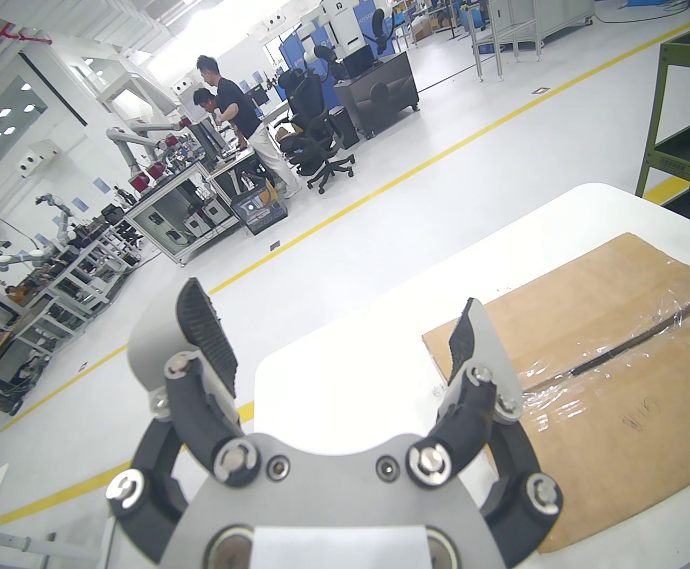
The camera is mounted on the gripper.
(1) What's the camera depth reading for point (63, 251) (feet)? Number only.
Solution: 11.7
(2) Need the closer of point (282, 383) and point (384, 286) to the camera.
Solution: point (282, 383)
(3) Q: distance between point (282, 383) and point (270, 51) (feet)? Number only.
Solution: 19.6
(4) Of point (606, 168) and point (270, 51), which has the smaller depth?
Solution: point (606, 168)
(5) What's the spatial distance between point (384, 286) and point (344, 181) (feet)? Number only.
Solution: 5.5
